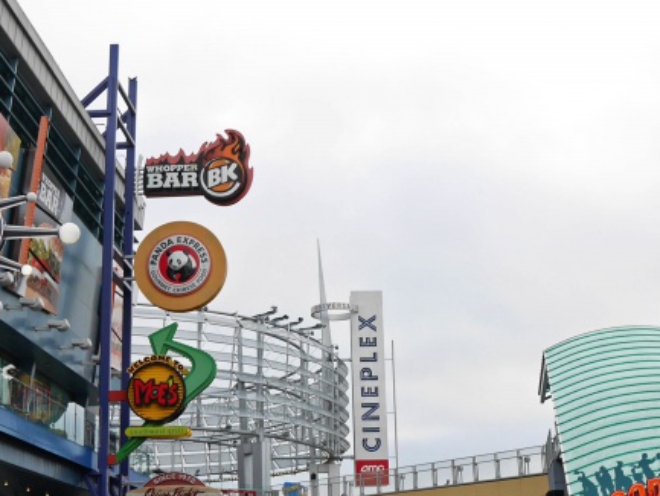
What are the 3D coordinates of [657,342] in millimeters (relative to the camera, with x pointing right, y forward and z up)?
(8753, 29461, -2542)

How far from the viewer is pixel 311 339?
2548 inches

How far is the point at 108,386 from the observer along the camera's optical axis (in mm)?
34188

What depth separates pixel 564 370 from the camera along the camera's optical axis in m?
29.3

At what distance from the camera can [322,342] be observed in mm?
65522

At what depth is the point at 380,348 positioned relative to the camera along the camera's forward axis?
6097cm

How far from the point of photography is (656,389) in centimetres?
2666

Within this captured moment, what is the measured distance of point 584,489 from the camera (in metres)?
22.1

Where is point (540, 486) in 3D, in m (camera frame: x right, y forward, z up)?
(7.64, 39.74, -8.65)

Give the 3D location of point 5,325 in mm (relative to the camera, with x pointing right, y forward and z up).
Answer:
(-8944, 30470, -2162)

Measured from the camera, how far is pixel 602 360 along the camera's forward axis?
28.9 metres

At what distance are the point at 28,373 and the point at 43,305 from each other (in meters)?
3.73

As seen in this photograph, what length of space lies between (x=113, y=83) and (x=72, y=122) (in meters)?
2.08

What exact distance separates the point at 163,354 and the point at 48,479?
6.31 meters

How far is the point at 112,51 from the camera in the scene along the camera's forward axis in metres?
37.8
